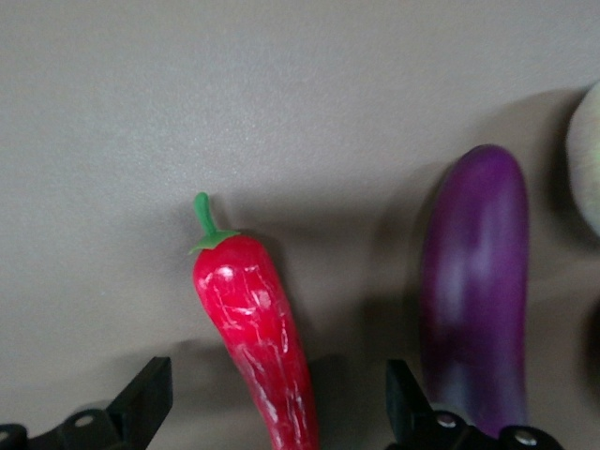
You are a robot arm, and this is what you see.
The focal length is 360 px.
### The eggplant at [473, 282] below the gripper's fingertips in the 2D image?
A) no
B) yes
A

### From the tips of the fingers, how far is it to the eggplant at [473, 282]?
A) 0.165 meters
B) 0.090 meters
B

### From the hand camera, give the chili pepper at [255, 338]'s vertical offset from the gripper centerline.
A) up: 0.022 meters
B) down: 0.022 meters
A

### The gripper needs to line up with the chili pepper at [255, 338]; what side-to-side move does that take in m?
Left: 0.008 meters

